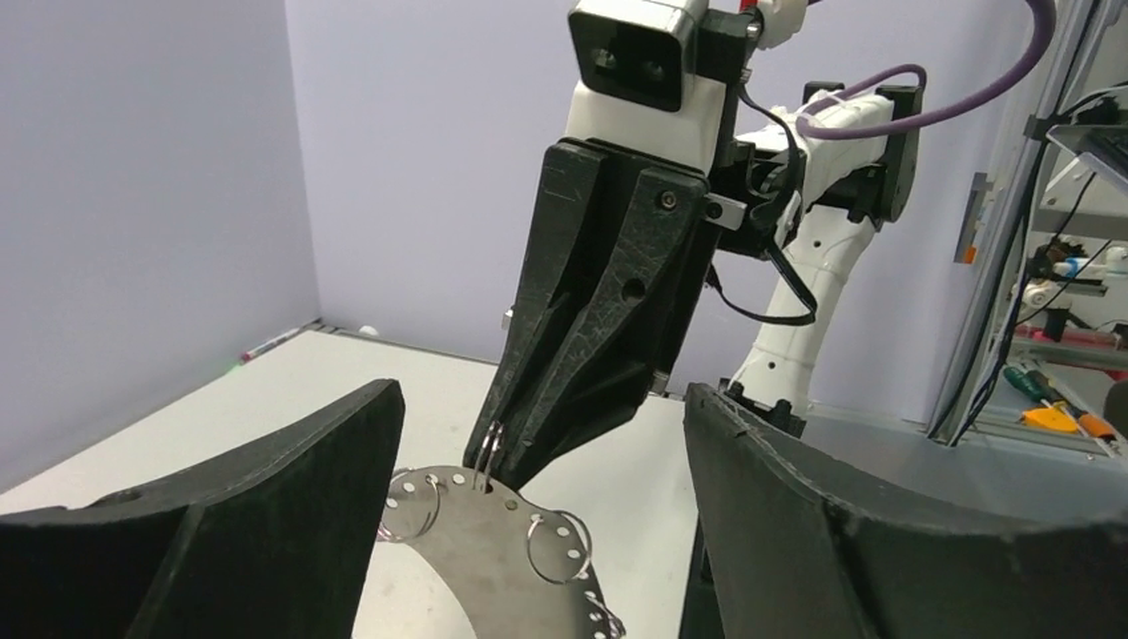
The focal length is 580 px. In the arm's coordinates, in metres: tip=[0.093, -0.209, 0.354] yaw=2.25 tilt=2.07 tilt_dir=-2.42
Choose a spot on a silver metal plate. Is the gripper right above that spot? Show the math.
Silver metal plate: pixel (503, 546)
Spot straight below the gripper: (531, 568)
Gap right in the image ≈ -0.010 m
Gap up in the image ≈ 0.005 m
Image right, in the arm's axes = (cos(yaw), sin(yaw)) = (cos(2.25), sin(2.25)) = (-0.628, 0.778)
Image up, in the arm's axes = (-sin(yaw), cos(yaw)) = (-0.778, -0.628)
Move = gap right · image right + gap up · image up = -0.010 · (-0.628, 0.778) + 0.005 · (-0.778, -0.628) = (0.002, -0.011) m
Target = tip + move = (0.093, -0.209) + (0.002, -0.011) = (0.095, -0.220) m
Distance to move = √(0.002² + (-0.011)²) = 0.011 m
Lined up (within 0.02 m)? 0.011 < 0.02, so yes
